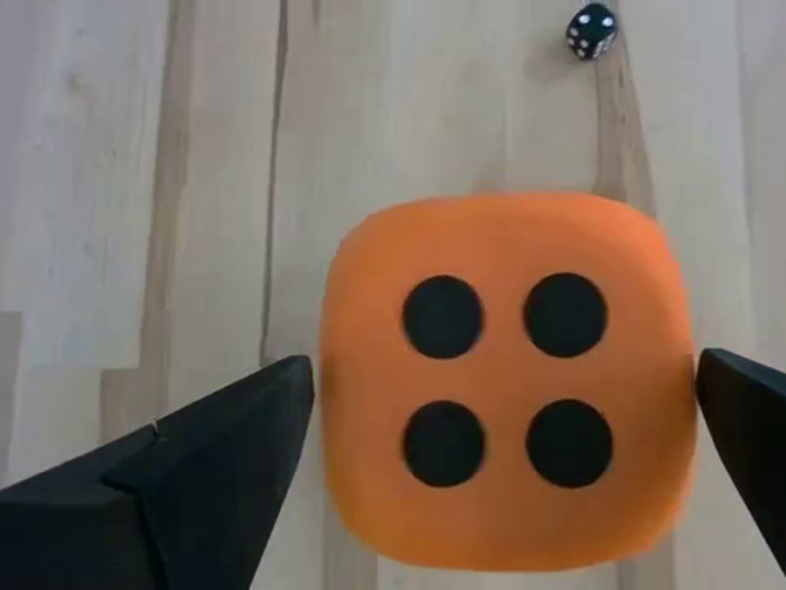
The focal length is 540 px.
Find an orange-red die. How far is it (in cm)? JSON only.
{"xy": [508, 400], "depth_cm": 10.7}
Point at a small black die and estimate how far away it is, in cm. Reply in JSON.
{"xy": [591, 30], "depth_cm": 19.0}
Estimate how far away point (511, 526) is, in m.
0.105
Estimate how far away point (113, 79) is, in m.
0.202
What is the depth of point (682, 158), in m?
0.197
